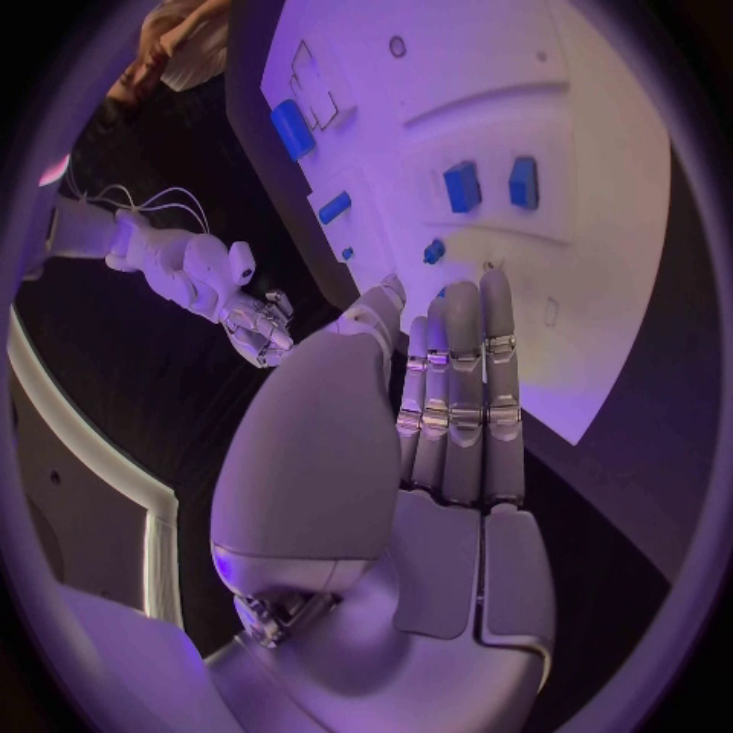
### dist pixel (526,263) to pixel (202,478), in millimetres? Just the number.
1630

### Find the distance between pixel (526,263) and the camera. Answer in millimetres. Just the number.
107

### Estimate depth: pixel (219,393). Answer in millimetres. Just the number.
1167

### I'd like the distance from the camera to pixel (229,255). Answer in millimetres. Just the number.
275

### Pick the farther one: pixel (202,478) or pixel (510,277).
pixel (202,478)

### For this image, is pixel (490,209) less than 80 millimeters away from the camera?
no

### Estimate the camera's range to pixel (231,321). Answer in millimetres. Just the number.
282

### Please compute the straight-line distance between pixel (231,321) and pixel (510,277). Answer in millimetres. Just the number.
354

